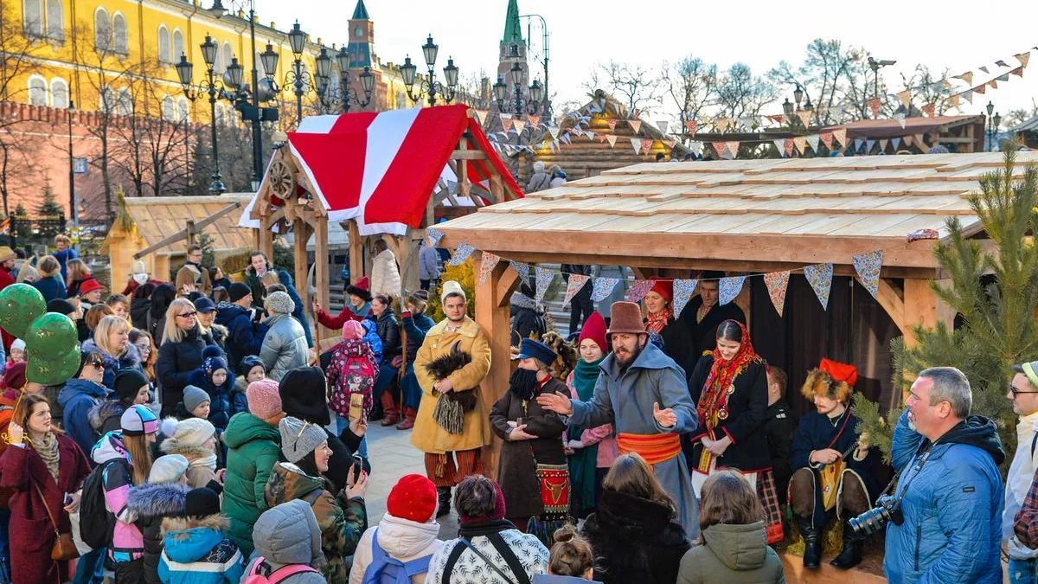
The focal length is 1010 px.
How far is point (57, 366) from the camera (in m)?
6.910
